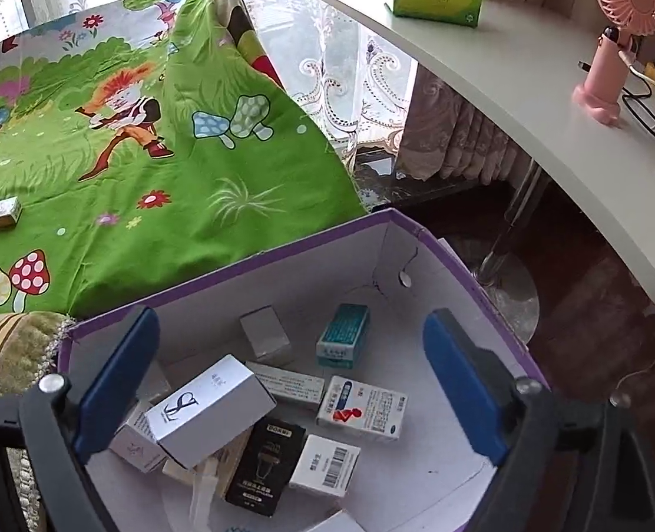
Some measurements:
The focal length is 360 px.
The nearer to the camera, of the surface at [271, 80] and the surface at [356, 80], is the surface at [271, 80].
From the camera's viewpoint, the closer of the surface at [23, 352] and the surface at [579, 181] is the surface at [23, 352].
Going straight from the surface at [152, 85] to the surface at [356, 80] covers 56.7 centimetres.
